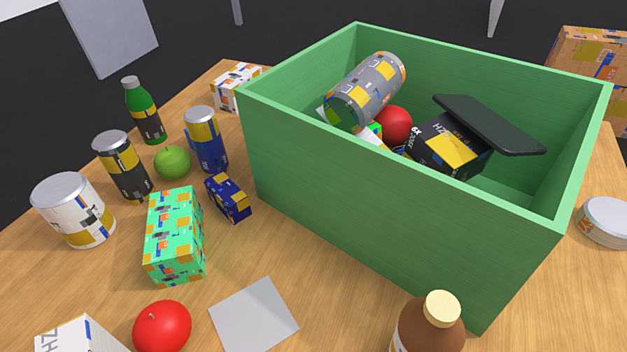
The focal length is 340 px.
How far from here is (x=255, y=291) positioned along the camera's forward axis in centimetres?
48.0

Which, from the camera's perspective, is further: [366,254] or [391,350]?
[366,254]

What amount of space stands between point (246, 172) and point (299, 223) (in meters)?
0.17

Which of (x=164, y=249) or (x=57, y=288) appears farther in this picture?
(x=57, y=288)

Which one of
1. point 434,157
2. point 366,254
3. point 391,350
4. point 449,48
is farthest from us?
point 449,48

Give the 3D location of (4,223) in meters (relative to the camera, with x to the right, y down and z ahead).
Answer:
(-1.467, 0.224, 1.601)

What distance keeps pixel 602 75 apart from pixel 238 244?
2.09 meters

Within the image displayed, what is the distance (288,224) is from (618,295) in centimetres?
47.8

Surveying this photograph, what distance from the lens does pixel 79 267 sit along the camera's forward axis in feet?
1.71

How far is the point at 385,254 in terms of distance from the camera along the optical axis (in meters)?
0.46

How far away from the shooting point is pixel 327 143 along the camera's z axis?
1.307ft

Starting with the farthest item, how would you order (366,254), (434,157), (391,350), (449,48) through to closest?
(449,48)
(366,254)
(434,157)
(391,350)

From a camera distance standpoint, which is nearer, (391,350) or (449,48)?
(391,350)

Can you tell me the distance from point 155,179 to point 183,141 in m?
0.12

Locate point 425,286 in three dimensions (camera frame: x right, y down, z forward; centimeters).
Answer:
(14.5, 14.3, 43.9)

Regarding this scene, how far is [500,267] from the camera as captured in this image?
1.106 ft

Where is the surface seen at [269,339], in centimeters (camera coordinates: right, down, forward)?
(-5.6, 21.0, 43.2)

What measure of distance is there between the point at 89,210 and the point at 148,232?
0.363ft

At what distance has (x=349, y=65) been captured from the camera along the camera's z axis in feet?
2.14

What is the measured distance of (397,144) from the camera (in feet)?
1.93

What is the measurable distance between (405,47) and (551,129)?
262 millimetres

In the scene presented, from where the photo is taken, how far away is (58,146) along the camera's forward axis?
2.02 m

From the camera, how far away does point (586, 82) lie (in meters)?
0.45
